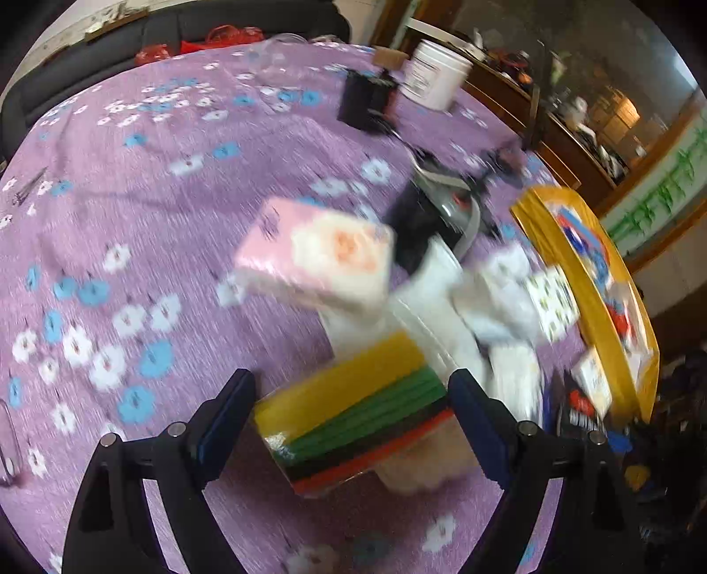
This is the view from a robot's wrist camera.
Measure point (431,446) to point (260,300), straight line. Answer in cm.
11.4 cm.
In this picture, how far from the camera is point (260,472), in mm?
100 mm.
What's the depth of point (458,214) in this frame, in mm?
135 mm.
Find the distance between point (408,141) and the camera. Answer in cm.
25.2 cm.
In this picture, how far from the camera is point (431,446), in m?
0.113 m.
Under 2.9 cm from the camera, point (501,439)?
No.
